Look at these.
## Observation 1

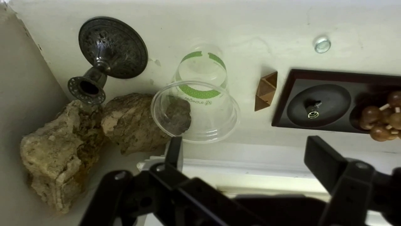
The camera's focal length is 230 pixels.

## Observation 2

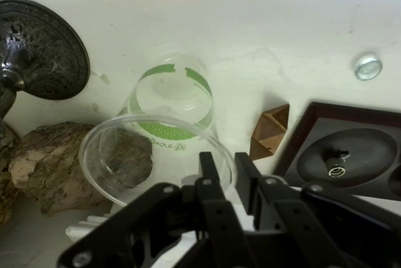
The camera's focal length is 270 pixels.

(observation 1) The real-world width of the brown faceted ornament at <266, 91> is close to 0.024 m.
